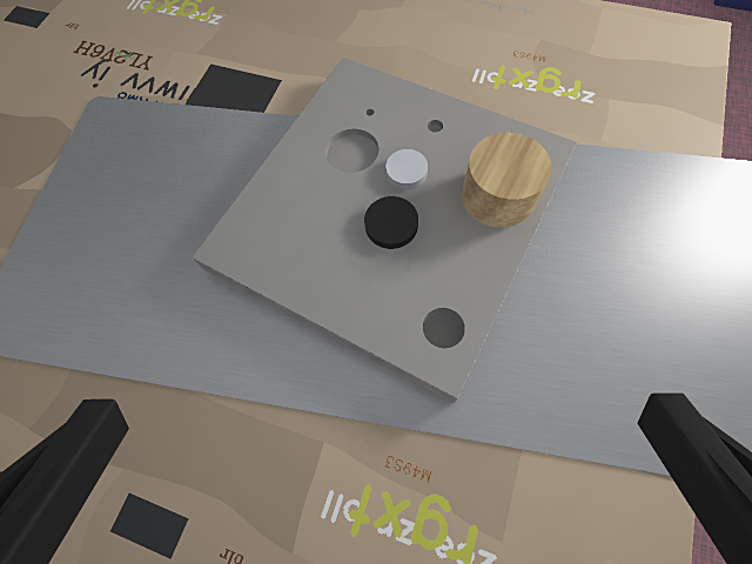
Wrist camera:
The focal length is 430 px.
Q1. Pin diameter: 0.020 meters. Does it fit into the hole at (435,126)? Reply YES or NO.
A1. NO

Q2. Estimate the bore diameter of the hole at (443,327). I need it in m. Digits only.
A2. 0.026

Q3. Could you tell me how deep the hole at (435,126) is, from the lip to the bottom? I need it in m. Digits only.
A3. 0.005

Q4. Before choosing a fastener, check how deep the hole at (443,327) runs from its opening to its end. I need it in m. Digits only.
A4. 0.013

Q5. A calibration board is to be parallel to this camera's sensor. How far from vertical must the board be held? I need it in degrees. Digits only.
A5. 68

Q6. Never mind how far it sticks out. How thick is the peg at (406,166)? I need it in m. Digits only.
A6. 0.030

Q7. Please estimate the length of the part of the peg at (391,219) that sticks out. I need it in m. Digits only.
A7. 0.008

